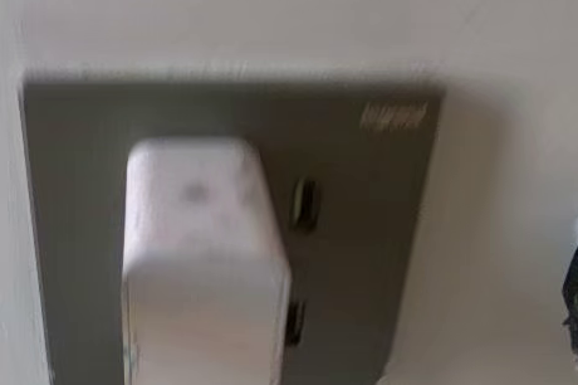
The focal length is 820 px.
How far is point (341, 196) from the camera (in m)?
0.181
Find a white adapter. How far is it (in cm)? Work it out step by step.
Pixel: (205, 277)
Opposite edges: (122, 311), (285, 311)
Size in pixels = 285 - 122 = 163 px
Real size ≈ 2.9 cm
Distance = focal length * real size / size in pixels = 820 * 2.9 / 163 = 14.6 cm
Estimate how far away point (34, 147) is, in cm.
17.3
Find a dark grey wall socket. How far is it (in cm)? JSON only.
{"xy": [339, 136], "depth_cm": 17.3}
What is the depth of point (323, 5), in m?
0.164
